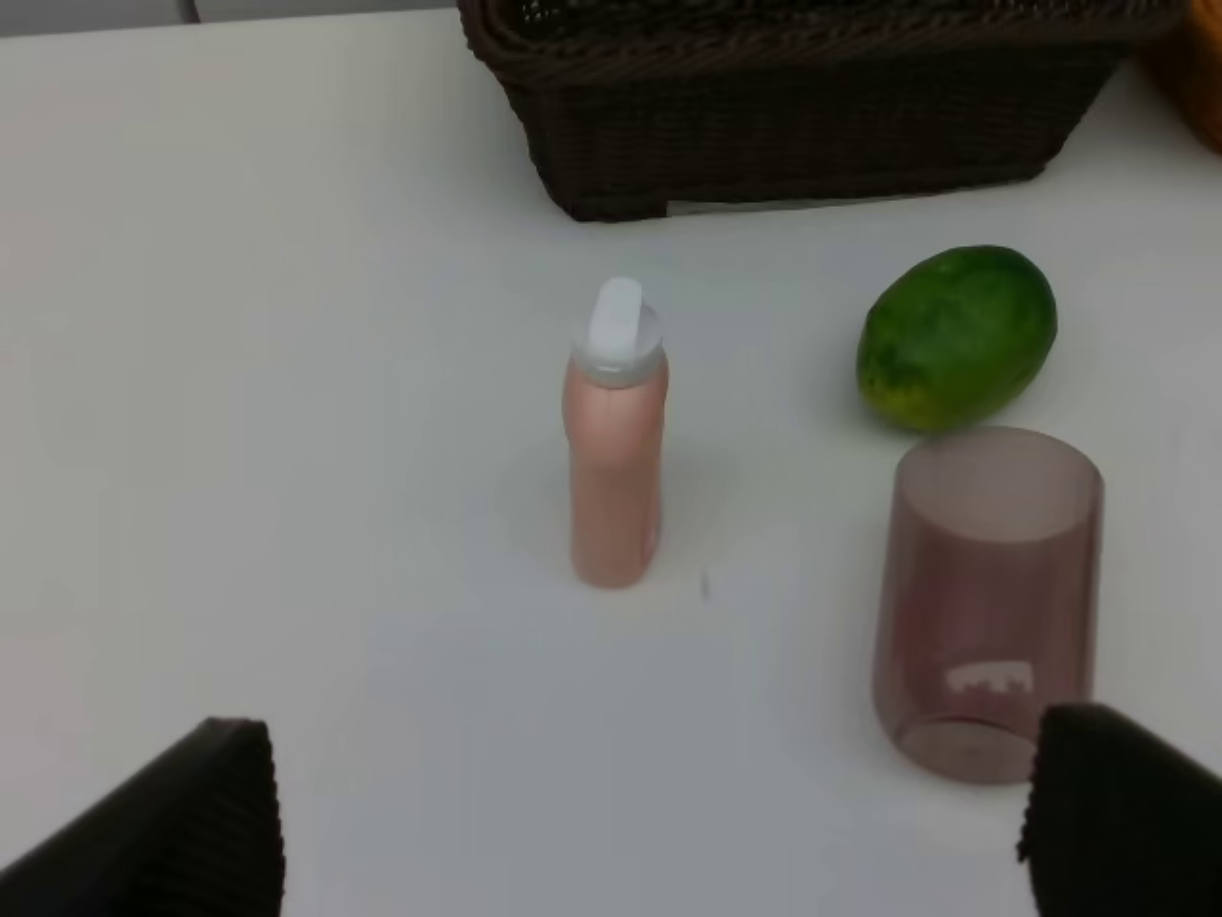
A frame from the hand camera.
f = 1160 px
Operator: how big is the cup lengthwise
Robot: 10.9 centimeters
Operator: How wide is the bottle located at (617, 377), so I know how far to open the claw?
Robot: 2.9 centimeters
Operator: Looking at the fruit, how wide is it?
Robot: 7.6 centimeters
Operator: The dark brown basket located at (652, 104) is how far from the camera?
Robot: 47.0 centimeters
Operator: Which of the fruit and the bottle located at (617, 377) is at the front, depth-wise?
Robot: the bottle
